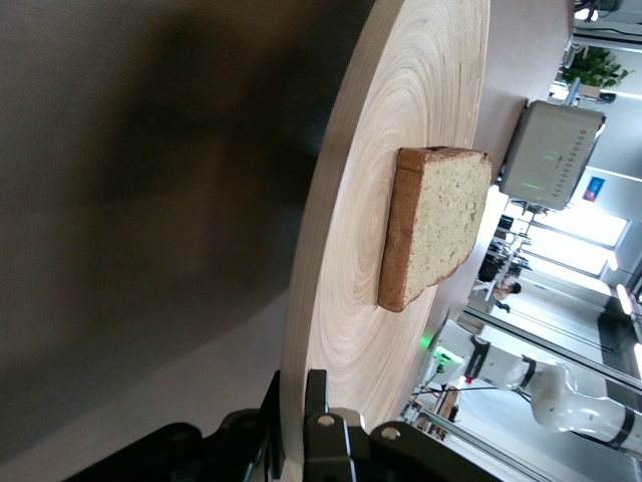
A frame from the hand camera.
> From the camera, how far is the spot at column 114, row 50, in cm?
10.8 cm
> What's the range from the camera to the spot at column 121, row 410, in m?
0.160 m
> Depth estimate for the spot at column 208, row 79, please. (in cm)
13.7 cm
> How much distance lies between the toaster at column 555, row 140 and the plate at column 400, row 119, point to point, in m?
0.925 m
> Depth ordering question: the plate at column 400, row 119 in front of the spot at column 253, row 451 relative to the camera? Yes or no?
No
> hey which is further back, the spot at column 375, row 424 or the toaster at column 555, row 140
The toaster at column 555, row 140
